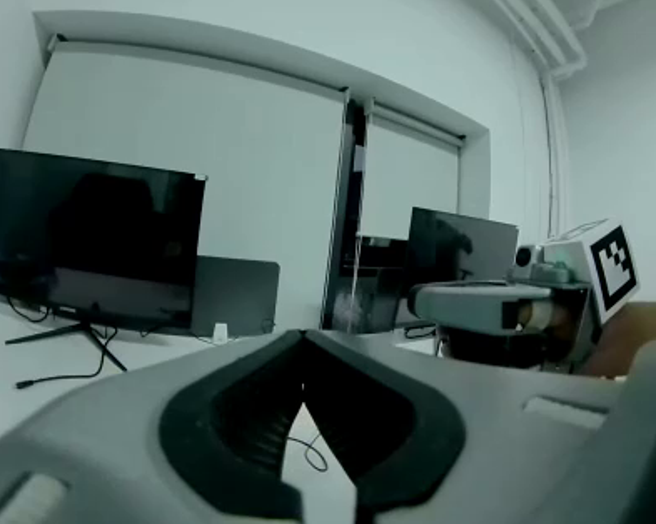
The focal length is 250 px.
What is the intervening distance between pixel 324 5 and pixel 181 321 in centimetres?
127.0

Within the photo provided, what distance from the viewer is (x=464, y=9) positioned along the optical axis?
109.7cm

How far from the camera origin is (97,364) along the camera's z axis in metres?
0.443

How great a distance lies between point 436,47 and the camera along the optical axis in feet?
3.265

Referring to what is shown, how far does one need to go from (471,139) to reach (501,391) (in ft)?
5.532

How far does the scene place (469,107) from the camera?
1133 mm

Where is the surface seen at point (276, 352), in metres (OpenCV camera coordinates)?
(-0.021, 0.038, 0.103)

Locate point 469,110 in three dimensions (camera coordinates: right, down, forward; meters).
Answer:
(0.809, -0.789, 1.136)

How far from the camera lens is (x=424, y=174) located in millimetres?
1285

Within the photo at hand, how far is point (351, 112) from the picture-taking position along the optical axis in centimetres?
106.1

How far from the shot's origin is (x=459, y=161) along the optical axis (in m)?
1.393

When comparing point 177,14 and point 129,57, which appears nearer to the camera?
point 177,14

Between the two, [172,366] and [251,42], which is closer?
[172,366]

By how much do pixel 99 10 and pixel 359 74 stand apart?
1.052 metres

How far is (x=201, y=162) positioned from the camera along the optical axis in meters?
0.781

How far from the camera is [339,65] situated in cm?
80.6

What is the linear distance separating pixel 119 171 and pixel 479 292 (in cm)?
64.0

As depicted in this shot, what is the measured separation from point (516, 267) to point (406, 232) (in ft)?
3.591

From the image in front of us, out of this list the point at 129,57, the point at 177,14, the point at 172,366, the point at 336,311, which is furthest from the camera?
the point at 336,311

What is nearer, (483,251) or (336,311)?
(483,251)

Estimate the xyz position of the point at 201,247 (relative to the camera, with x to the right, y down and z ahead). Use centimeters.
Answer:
(-45.3, -3.9, 83.6)

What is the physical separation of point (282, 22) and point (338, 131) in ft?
1.642

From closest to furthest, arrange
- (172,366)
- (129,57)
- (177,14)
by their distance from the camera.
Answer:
(172,366)
(177,14)
(129,57)
